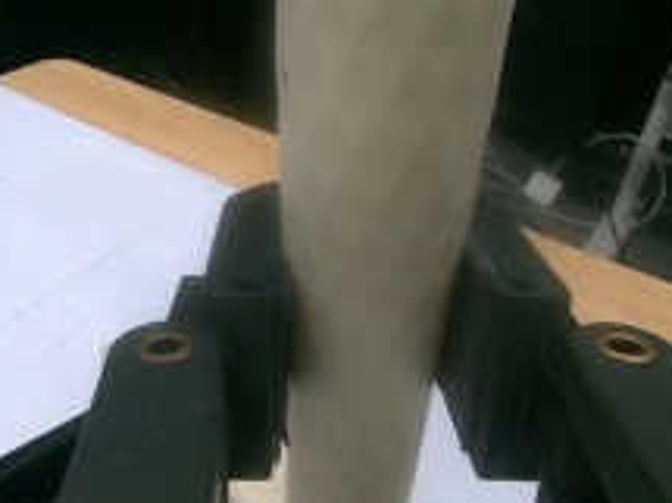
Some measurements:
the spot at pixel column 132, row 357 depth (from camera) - 2.7 inches.
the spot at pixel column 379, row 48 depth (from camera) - 2.5 inches.
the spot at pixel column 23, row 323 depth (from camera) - 12.1 inches.
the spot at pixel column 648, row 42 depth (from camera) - 54.7 inches.
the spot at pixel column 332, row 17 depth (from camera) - 2.5 inches.
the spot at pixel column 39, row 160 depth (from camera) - 16.4 inches.
